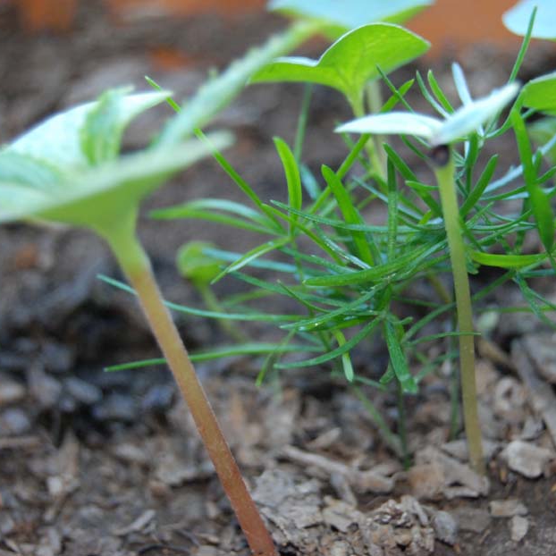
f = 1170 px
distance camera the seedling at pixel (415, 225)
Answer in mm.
218

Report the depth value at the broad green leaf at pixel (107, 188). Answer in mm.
154

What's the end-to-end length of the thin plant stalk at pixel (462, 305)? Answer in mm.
59

